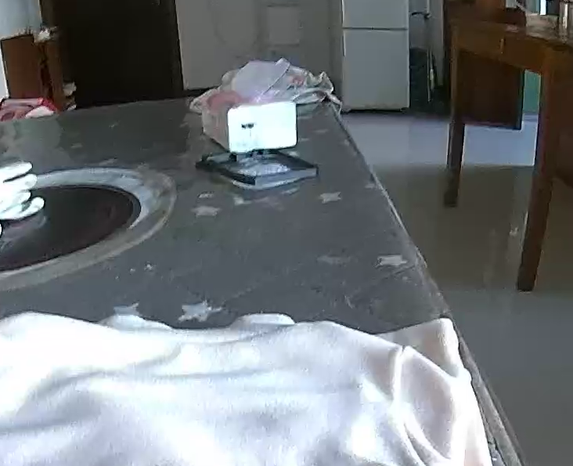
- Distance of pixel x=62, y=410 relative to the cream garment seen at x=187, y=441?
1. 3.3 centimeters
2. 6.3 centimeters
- 2.
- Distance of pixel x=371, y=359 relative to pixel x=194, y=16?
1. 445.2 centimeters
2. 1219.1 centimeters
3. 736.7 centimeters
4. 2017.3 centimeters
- 1.
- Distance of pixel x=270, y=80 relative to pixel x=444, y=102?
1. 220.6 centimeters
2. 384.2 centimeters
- 2.
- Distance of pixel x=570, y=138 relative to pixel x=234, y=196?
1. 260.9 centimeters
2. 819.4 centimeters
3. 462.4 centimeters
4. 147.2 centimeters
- 1.
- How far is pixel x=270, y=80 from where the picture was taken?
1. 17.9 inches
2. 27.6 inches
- 2.
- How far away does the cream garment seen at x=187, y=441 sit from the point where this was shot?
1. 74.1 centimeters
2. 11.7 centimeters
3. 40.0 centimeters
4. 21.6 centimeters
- 4.
